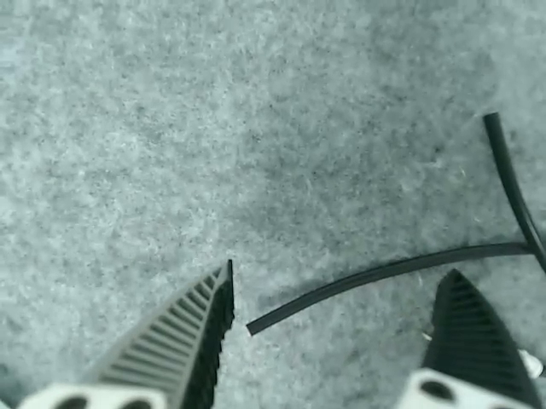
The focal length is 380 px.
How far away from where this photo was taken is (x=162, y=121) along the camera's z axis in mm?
141

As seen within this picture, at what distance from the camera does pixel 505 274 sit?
0.160m

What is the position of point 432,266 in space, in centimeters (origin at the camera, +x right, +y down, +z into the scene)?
(6.5, 2.4, 15.6)

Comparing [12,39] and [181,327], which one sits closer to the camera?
[181,327]

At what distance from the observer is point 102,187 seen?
14.4 centimetres

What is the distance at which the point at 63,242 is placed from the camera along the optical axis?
0.482ft

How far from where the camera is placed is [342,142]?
0.147 meters

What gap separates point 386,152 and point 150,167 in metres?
0.090

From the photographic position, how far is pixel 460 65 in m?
0.144

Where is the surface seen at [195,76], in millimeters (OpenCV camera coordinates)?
(-27, -47, 139)

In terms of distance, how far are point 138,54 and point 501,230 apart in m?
0.155

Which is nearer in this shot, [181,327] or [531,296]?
[181,327]

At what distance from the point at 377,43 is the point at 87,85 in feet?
0.346

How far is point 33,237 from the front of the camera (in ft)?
0.479

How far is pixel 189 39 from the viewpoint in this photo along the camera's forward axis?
0.137m

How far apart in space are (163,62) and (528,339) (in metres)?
0.187

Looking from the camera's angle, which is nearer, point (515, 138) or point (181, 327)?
point (181, 327)
